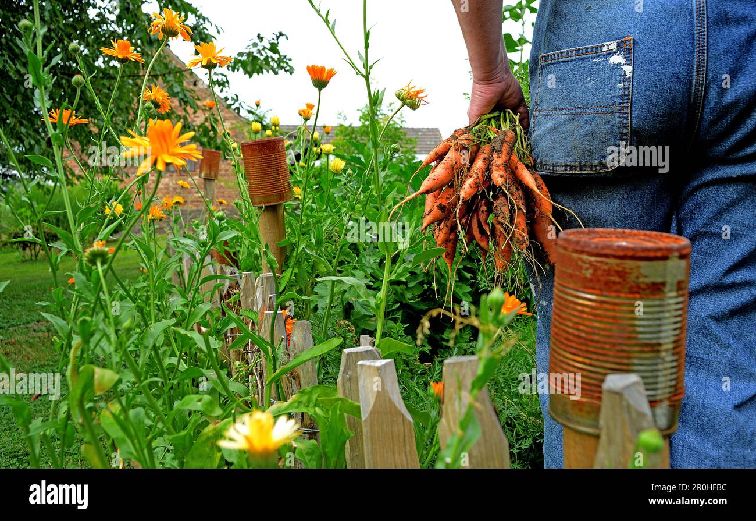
Question: Need depth of the pointed fence stake at (354, 395) from the camera. Measure in centimeters.
Answer: 77.5 cm

Question: wondering how long the carrot at (444, 170) is
Measure in centimeters.
Answer: 12.7 cm

Question: What is the real-world size of the tin can rim at (623, 243) at its longest? Measure in centimeters.
Answer: 9.0 cm

Question: Grasp planning: width of the carrot at (444, 170)? Measure in centimeters.
Answer: 2.3 cm

Question: For the bunch of carrots, is its width over 7.5 cm? Return a boolean.
Answer: true

